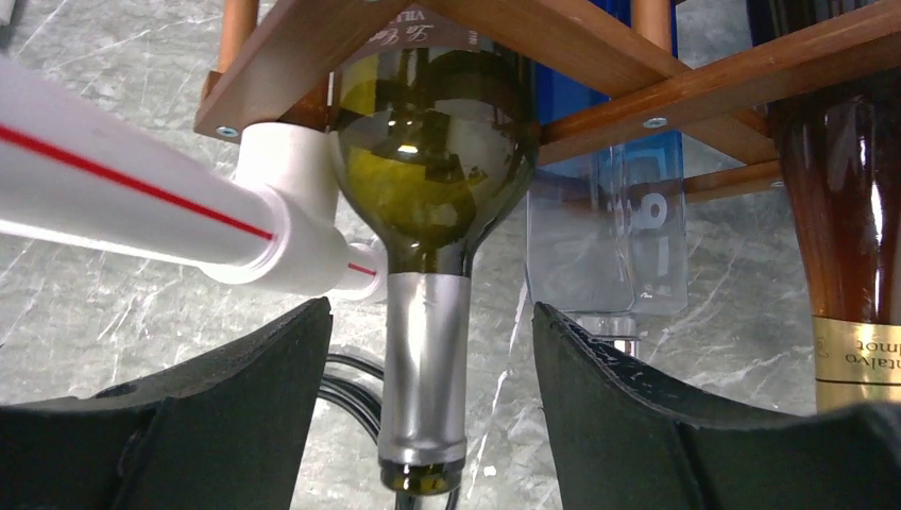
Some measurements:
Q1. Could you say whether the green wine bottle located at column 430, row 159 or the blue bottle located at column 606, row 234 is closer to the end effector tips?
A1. The green wine bottle.

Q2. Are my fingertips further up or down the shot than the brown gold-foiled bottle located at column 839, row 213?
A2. Down.

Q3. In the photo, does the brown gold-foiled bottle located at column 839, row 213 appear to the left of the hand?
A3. No.

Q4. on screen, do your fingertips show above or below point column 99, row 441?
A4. Above.

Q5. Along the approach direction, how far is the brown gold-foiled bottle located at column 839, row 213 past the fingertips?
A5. 3.1 centimeters.

